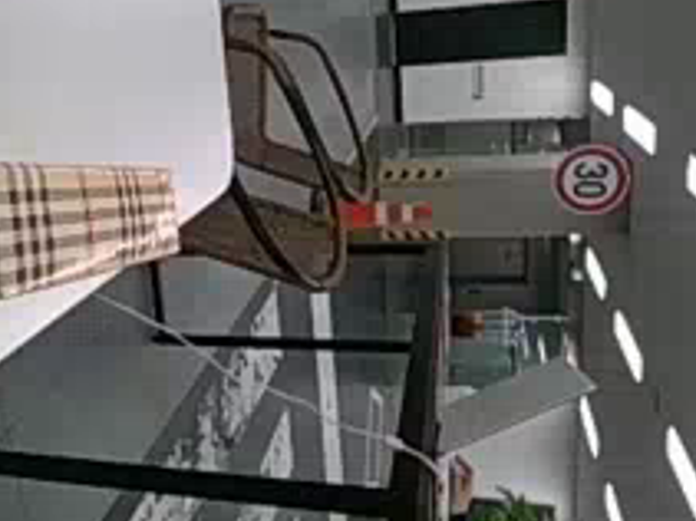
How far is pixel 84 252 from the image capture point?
0.588 ft

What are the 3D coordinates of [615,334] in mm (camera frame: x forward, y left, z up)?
(9088, -3110, -857)

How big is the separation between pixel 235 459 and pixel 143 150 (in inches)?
118.93

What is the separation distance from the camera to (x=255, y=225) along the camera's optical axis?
48.45 inches

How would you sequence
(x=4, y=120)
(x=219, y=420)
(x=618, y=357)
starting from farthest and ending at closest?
(x=618, y=357), (x=219, y=420), (x=4, y=120)

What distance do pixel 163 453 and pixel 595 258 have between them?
8419 mm

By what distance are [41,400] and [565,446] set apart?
1054.4 cm

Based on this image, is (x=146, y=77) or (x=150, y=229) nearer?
(x=150, y=229)

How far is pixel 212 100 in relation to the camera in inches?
23.22

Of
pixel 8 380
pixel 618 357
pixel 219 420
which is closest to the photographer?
pixel 8 380

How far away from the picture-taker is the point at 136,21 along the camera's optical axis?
45.1cm

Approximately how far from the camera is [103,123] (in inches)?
16.21

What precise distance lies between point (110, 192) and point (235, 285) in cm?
312.3

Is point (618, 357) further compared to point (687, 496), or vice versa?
point (618, 357)

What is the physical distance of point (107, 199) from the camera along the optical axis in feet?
0.625

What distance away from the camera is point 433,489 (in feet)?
3.699

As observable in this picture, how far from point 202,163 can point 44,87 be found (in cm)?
22.1

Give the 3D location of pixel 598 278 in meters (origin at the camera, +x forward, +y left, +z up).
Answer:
(9.854, -3.188, -0.210)

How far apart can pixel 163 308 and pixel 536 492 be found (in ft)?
33.003

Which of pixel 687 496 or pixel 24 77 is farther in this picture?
pixel 687 496

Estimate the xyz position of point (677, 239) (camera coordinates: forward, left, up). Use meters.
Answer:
(6.512, -2.756, 0.200)

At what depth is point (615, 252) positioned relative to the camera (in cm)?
890.5

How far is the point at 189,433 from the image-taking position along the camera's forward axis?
277.4 cm
